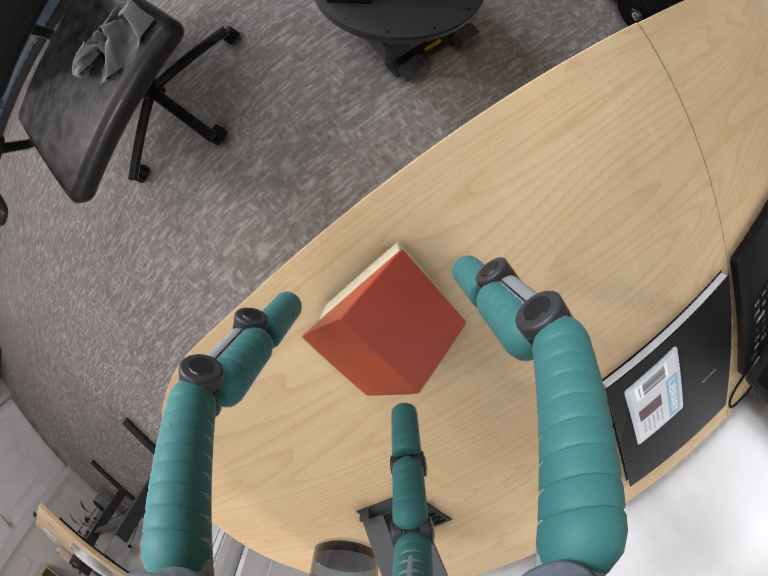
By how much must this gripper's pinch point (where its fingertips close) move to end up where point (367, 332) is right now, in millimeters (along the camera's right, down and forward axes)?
(-9, -7, -12)

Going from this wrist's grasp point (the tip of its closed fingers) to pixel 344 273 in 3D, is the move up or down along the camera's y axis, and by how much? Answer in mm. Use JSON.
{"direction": "up", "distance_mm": 38}

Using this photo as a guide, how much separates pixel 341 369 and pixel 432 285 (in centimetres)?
7.4

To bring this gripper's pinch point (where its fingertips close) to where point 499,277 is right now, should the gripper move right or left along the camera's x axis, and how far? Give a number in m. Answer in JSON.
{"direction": "right", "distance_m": 0.041}

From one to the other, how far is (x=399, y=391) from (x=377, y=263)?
0.083m

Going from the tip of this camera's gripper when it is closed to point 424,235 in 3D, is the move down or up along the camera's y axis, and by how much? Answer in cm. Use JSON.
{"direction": "up", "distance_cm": 6.4}

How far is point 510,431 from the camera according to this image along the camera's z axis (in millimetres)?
275

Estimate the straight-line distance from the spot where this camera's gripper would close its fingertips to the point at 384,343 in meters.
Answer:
0.009

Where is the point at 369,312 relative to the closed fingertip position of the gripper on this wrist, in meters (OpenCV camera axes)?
(-0.008, -0.016, -0.010)

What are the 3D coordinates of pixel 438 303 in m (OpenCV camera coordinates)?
(0.030, 0.008, 0.174)

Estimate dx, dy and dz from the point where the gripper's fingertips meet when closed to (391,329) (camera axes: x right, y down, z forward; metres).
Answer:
(0.003, -0.008, -0.006)

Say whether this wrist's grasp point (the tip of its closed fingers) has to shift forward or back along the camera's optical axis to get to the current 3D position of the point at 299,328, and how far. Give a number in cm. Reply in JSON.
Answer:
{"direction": "forward", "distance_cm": 7.6}

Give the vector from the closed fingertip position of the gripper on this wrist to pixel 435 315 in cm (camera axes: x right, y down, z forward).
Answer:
(2.7, -1.3, 0.7)

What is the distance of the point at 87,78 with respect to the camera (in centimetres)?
37.5

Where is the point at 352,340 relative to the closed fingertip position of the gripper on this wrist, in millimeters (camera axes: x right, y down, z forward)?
(-16, -3, -9)

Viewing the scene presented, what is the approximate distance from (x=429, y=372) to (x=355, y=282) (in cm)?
8.1

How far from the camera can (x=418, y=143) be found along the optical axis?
875 mm

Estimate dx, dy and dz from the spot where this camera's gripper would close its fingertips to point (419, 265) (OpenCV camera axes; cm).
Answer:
(2.4, -4.4, 5.8)

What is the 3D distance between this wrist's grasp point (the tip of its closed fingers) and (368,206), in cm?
9.5

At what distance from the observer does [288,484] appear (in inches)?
12.10
